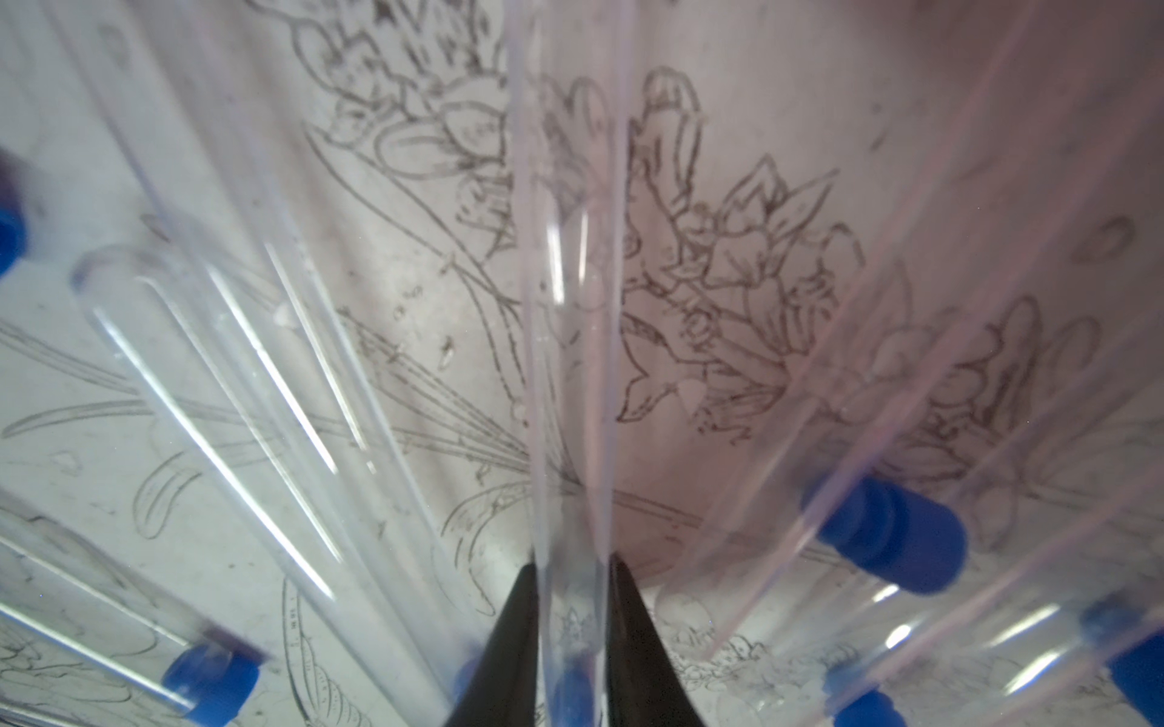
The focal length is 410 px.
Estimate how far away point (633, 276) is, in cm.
6.2
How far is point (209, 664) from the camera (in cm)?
11.8
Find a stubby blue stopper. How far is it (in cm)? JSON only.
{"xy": [899, 534], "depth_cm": 6.7}
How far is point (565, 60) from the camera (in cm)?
5.0
